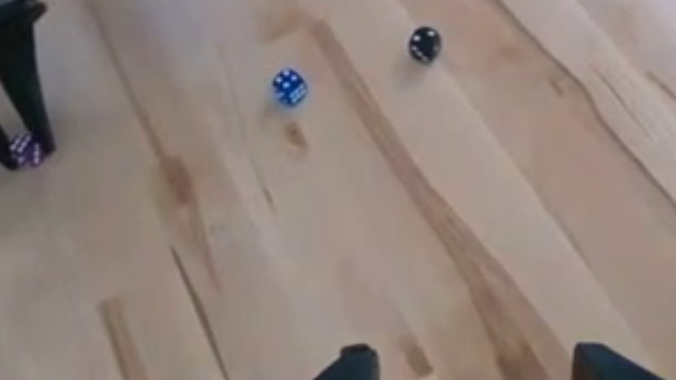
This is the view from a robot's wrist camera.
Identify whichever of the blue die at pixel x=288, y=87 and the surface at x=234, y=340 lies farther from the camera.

blue die at pixel x=288, y=87

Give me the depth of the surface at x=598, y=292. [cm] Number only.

33.0

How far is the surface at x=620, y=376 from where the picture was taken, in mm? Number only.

88

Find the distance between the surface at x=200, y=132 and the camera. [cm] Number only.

42.2

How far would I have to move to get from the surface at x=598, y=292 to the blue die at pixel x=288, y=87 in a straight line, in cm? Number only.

19.7

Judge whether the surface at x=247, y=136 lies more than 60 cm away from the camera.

No.

